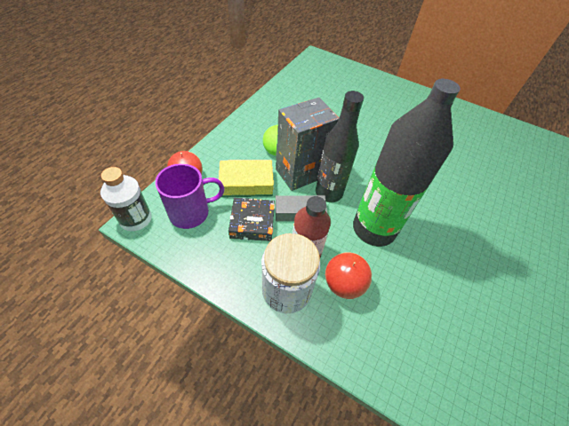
How far apart, point to point, are the mug @ (189, 204) and the bottle @ (406, 166) (centimeters)? Answer in JSON. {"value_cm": 35.4}
How far apart, point to point, are the spot at (189, 188) and the box @ (252, 219) (centimeters)? Answer in JSON. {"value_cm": 14.2}
How far apart, point to point, are the sponge @ (246, 177) and the spot at (108, 177) (centimeters)? Answer in JSON. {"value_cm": 24.2}
